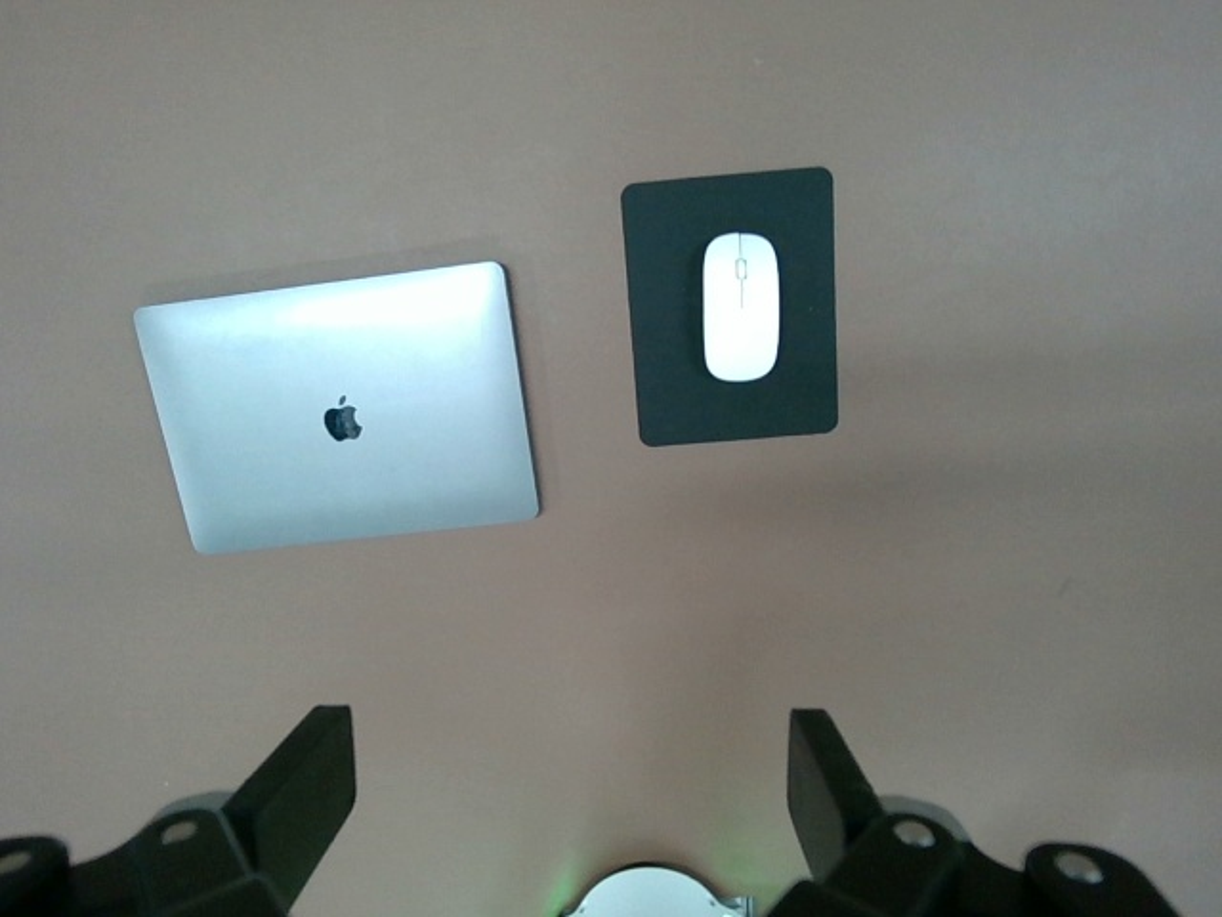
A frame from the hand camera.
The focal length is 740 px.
Operator: Planning a pinch grasp: is the white mouse at (739, 258) narrower than the 10 centimeters finger gap? Reply YES or NO.
Robot: YES
Operator: Planning a pinch grasp: is the silver laptop at (350, 409) narrower than the 9.5 centimeters finger gap? Reply YES or NO.
Robot: NO
Operator: what length is the white mouse at (739, 258)
Robot: 11.2 centimeters
Operator: Can u tell how long the silver laptop at (350, 409) is
Robot: 30.4 centimeters
Operator: Please estimate how far the silver laptop at (350, 409) lies from the white mouse at (739, 258).
Robot: 33.4 centimeters
